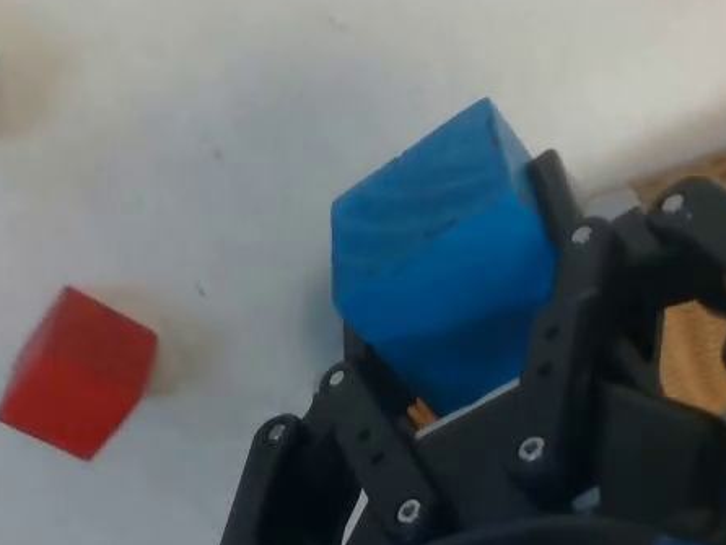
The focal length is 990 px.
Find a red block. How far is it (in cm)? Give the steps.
Pixel: (80, 374)
Edge pixels: (46, 441), (115, 311)
Apparent span = √((115 − 46)² + (441 − 311)²) = 147 px
Physical span ≈ 6.7 cm
Distance = focal length × physical span ÷ apparent span = 990 × 6.7 ÷ 147 = 45.1 cm
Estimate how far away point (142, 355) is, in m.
0.46
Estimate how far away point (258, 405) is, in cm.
50.3
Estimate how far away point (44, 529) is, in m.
0.56
